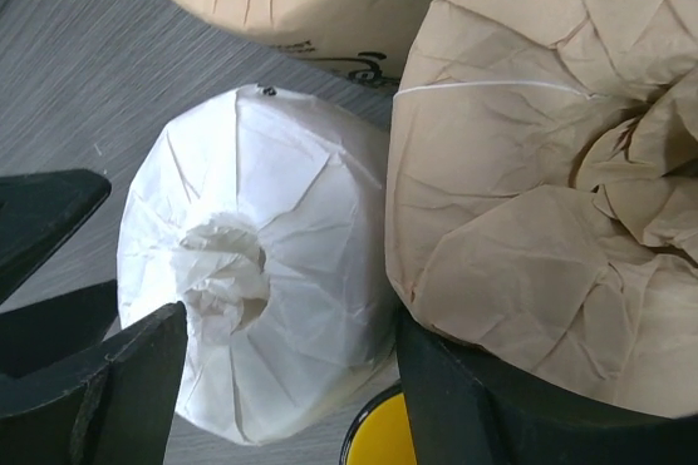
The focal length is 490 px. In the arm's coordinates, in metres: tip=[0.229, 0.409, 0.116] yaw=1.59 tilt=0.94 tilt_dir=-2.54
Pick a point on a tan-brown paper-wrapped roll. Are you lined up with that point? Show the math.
Tan-brown paper-wrapped roll: pixel (529, 123)
Going straight down, the gripper lands at: (289, 322)
Offset right in the image: about 0.065 m
Offset up in the image: about 0.054 m
Image right, in the arm's axes = (cos(yaw), sin(yaw)) = (cos(1.59), sin(1.59)) = (-0.019, 1.000)
Image up, in the arm's axes = (-sin(yaw), cos(yaw)) = (-1.000, -0.019)
Move = offset right * image right + offset up * image up = 0.065 * (-0.019, 1.000) + 0.054 * (-1.000, -0.019) = (-0.055, 0.064) m
New position = tip + move = (0.229, 0.409) + (-0.055, 0.064) = (0.174, 0.473) m
Distance to move = sqrt((-0.055)^2 + 0.064^2) = 0.084 m
Lined up (within 0.02 m)? 0.084 >= 0.02, so no
